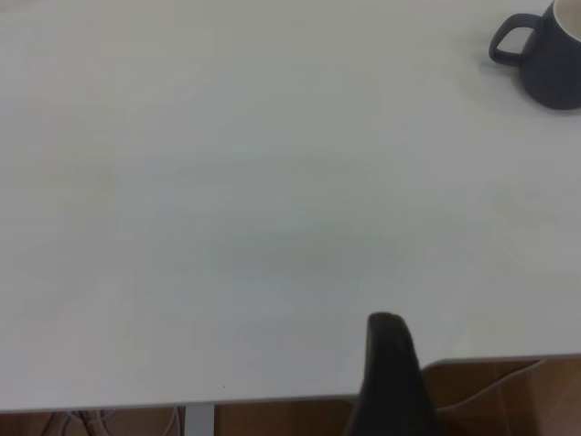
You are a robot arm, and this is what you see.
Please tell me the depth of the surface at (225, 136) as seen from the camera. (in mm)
554

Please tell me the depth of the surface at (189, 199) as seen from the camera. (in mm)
522

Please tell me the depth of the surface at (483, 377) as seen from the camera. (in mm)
1209

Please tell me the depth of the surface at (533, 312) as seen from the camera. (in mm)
463

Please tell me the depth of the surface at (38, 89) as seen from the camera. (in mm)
587

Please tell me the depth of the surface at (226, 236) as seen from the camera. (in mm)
503

